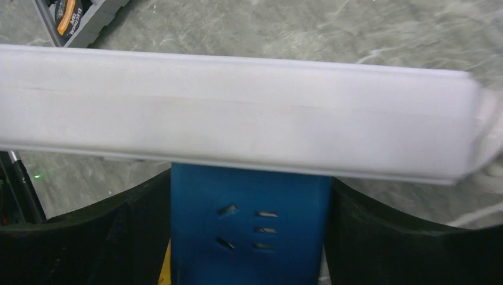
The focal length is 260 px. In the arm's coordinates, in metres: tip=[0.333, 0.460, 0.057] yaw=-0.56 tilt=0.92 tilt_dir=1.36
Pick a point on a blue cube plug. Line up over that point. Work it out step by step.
Blue cube plug: pixel (249, 225)
Going straight down, the gripper lands at: (272, 165)
Offset right in the picture ≈ 0.027 m (measured in the arm's xy plane; from this camera angle, the point appears left of the landing spot)
Offset up in the picture ≈ -0.010 m
Picture right, in the arm's axes = (cos(yaw), sin(yaw)) = (cos(-0.56), sin(-0.56)) = (0.847, -0.531)
Picture up, in the arm's axes = (-sin(yaw), cos(yaw)) = (0.531, 0.847)
Move = offset right × picture right + offset up × picture up = 0.027 × (0.847, -0.531) + (-0.010) × (0.531, 0.847) = (0.018, -0.023) m
Goal = tip + move = (0.333, 0.460) + (0.018, -0.023) = (0.351, 0.437) m
Distance to move = √(0.018² + (-0.023)²) = 0.029 m
Lined up already (within 0.02 m)? 0.029 ≥ 0.02, so no
